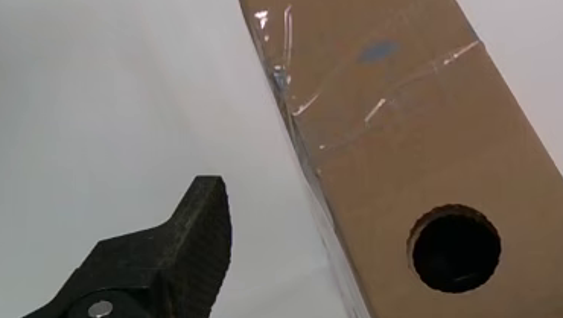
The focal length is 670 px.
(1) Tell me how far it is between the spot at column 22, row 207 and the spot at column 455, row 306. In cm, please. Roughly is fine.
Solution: 38 cm.
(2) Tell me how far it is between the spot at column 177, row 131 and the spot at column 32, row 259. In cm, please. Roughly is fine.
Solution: 12 cm.
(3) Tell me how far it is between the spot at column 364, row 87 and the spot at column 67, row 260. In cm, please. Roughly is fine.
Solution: 32 cm.
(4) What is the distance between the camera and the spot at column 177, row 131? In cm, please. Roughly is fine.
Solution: 46 cm.
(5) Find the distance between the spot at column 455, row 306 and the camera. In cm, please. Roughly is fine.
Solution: 13 cm.
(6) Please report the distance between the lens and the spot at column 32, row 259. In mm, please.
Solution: 437 mm.
